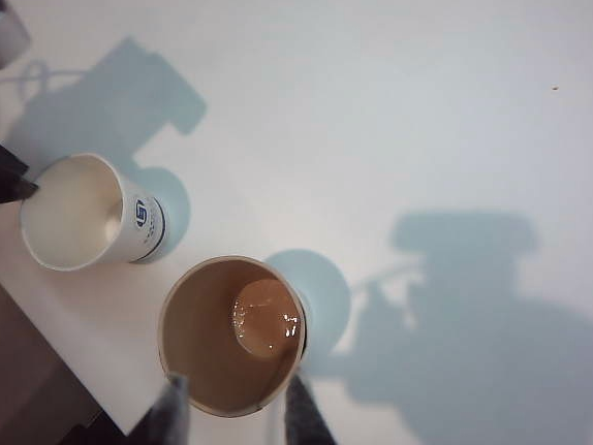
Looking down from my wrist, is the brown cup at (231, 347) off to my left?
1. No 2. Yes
2.
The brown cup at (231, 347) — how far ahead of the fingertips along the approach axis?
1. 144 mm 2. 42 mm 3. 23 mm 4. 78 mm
1.
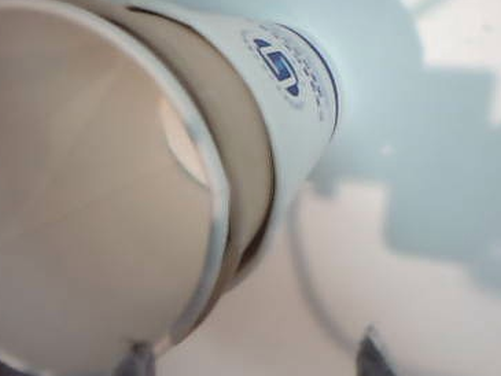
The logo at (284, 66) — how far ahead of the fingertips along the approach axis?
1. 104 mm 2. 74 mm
2.
